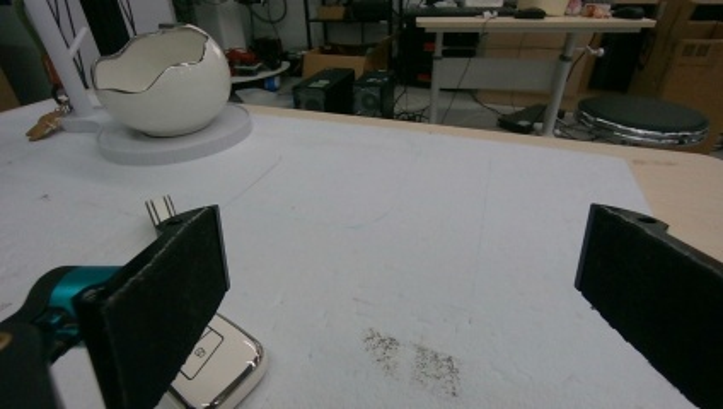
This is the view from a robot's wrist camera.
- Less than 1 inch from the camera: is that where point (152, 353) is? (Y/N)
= N
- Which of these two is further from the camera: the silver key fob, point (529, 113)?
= point (529, 113)
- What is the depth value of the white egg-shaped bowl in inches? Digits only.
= 14
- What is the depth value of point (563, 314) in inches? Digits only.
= 8
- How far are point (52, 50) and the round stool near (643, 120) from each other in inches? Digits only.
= 43
